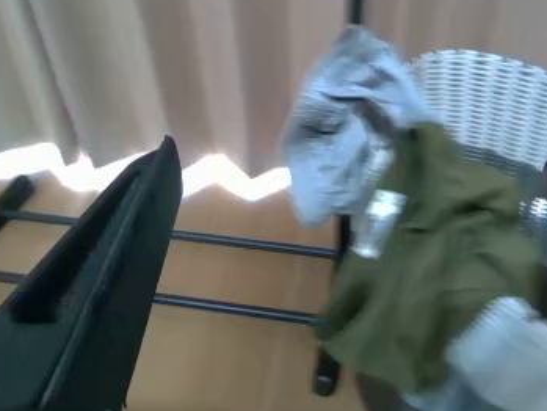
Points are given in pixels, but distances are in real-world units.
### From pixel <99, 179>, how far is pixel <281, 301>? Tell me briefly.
Somewhere around 0.463 metres.

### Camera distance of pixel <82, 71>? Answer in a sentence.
Its depth is about 0.943 metres.

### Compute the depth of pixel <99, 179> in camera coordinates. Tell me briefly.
Close to 1.031 metres.

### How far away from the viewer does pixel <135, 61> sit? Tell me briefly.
0.912 metres or so.

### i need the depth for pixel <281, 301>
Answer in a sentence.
It's 0.803 metres away.

